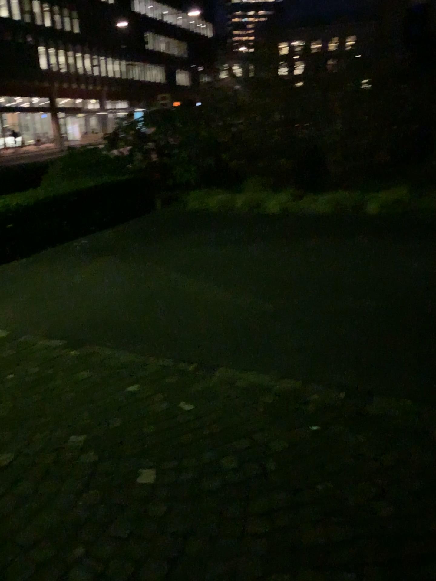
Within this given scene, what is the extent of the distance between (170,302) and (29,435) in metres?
2.07

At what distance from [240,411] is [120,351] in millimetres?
1157

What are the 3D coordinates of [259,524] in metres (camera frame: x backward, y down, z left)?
(-1.86, 0.92, -0.16)

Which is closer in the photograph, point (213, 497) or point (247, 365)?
point (213, 497)

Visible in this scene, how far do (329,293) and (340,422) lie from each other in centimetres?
204

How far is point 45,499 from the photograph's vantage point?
2.06 meters

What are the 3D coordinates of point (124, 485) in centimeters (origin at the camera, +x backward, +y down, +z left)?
(-211, 88, 40)

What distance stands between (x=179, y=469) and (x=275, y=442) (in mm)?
482

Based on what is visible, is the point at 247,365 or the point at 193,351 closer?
the point at 247,365

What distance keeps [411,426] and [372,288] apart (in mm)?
2193

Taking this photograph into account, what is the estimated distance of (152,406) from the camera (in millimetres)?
2719

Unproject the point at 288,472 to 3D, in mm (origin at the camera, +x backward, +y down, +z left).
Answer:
(-2145, 834, -316)

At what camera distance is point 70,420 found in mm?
2615

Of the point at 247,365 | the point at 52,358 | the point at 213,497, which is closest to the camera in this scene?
the point at 213,497

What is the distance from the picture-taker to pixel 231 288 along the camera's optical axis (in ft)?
15.4

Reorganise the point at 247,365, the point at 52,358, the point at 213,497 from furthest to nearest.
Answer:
the point at 52,358
the point at 247,365
the point at 213,497

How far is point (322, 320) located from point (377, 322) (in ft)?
1.34

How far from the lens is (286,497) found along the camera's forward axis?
1996mm

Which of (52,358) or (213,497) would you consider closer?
(213,497)

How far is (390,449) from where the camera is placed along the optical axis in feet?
7.40

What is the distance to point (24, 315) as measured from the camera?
424 cm

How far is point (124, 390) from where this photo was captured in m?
2.90

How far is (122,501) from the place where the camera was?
2020 mm
